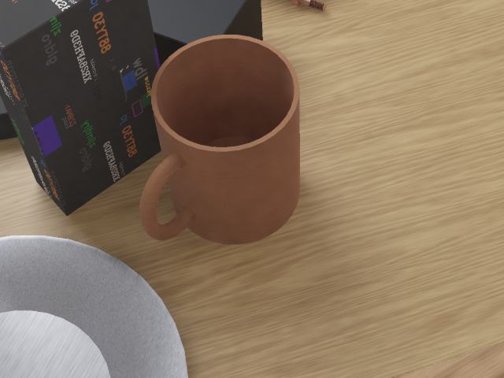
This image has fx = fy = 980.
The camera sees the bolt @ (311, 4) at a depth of 74 centimeters.
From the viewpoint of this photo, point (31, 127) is 57 centimeters away.
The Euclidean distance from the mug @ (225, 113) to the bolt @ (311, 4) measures 14 centimeters.
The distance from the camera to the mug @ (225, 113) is 66 centimeters.
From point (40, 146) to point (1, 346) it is 13 centimeters.
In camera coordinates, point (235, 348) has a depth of 60 centimeters.
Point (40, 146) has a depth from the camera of 59 centimeters.
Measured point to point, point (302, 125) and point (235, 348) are 17 centimeters apart.
